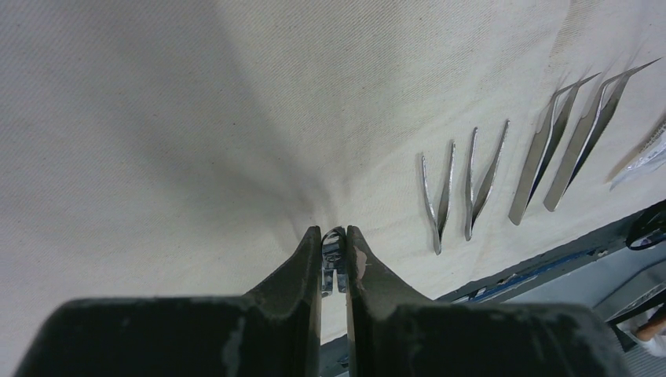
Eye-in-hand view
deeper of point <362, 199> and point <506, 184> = point <506, 184>
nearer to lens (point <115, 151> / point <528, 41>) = point <115, 151>
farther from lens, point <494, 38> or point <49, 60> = point <494, 38>
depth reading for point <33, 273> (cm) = 12.5
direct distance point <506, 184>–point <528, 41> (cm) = 9.4
